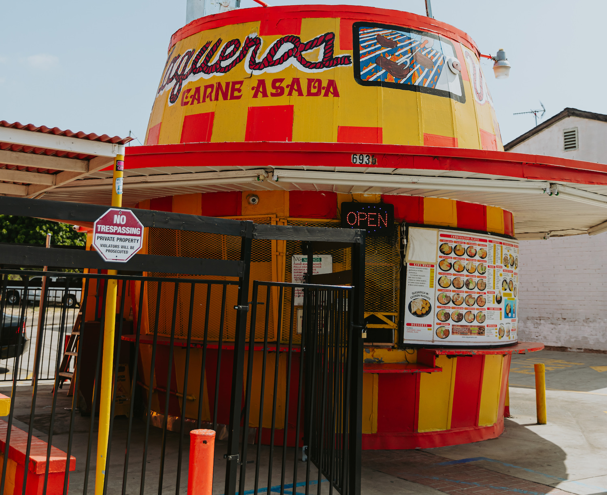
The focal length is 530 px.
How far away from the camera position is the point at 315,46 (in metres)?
7.77

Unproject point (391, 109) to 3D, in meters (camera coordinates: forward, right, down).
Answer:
(7.61, 1.27, -1.98)

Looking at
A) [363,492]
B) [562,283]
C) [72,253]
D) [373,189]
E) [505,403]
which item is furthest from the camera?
[562,283]

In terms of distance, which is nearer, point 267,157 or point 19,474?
point 19,474

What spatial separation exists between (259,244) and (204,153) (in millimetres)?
1865

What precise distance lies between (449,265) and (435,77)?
2857 mm

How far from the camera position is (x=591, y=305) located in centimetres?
1761

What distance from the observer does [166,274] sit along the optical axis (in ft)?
27.1

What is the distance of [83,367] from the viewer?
8742mm

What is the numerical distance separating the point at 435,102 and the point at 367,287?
2.97m

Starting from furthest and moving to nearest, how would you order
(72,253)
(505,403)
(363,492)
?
(505,403) > (363,492) > (72,253)

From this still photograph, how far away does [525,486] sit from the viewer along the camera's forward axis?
5.97 m

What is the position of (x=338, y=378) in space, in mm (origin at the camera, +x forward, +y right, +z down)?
(4652, 311, 1153)

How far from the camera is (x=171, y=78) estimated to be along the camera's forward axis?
8.89 metres

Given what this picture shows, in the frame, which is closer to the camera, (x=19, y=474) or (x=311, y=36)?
(x=19, y=474)

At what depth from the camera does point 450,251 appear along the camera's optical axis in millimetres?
7609

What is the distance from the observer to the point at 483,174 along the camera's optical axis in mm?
6230

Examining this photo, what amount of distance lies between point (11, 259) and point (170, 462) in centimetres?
419

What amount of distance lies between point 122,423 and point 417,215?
18.2 feet

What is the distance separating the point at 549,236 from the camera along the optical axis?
38.2 feet

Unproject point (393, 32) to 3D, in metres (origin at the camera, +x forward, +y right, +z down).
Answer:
(7.97, 1.36, -3.24)

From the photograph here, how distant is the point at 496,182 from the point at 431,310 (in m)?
2.01

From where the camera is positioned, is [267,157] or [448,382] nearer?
[267,157]
